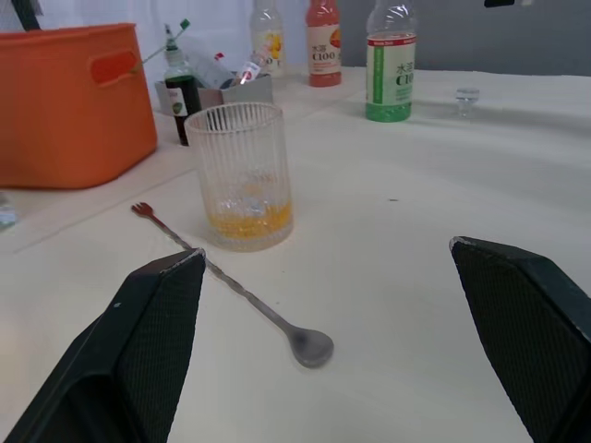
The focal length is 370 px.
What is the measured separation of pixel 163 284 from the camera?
74mm

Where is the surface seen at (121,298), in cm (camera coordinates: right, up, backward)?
(-3.3, -1.5, -6.9)

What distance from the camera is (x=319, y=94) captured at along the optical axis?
640 mm

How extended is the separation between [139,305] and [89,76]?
37.0cm

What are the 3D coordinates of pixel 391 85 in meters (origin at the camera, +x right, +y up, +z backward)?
(0.126, 0.173, -0.466)

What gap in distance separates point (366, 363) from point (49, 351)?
179 millimetres

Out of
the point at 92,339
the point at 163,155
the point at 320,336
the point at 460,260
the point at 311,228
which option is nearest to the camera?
the point at 92,339

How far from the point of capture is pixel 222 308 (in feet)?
0.741

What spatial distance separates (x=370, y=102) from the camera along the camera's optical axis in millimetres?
492

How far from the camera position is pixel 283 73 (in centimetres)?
69.5

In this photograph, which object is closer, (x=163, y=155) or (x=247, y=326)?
(x=247, y=326)

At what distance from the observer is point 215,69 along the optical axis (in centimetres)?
59.5

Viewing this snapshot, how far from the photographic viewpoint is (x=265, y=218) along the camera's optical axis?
0.267 m

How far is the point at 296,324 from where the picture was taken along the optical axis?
0.209m

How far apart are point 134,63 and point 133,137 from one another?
86mm

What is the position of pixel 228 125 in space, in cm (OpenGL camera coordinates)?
(-4.9, 7.2, -28.1)

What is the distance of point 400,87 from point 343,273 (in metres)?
0.322

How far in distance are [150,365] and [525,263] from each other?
0.076 meters

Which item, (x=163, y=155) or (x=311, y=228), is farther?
(x=163, y=155)

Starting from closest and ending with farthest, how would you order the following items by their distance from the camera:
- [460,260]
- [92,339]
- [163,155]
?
1. [92,339]
2. [460,260]
3. [163,155]

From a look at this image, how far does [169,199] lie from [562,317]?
0.345 m

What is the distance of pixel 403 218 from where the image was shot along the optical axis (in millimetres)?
291

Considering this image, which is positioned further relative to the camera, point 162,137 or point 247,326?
point 162,137
